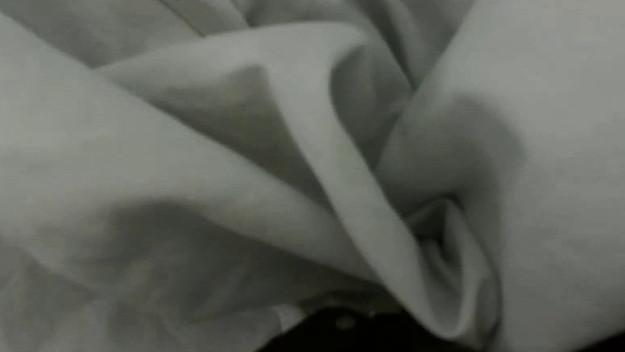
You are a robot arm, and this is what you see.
Say whether pixel <448, 164> is located less than 0.08 metres from the camera that shot this.
No.
Say whether pixel <596, 115> is located less than 0.043 metres from the camera that shot this.
No.
Say whether pixel <543, 321> is located less than 0.2 metres from the camera that shot this.
Yes.
Say whether pixel <541, 142> is located less than 0.18 metres from the camera that shot this.
Yes.
Say whether pixel <494, 259> is located less than 0.2 metres from the camera that shot this.
Yes.
Say whether pixel <593, 109> is located less than 0.04 metres from the camera that shot this.
No.
Pixel <593, 109> to pixel <494, 259>, how far? No need to be exact.
0.03 metres.
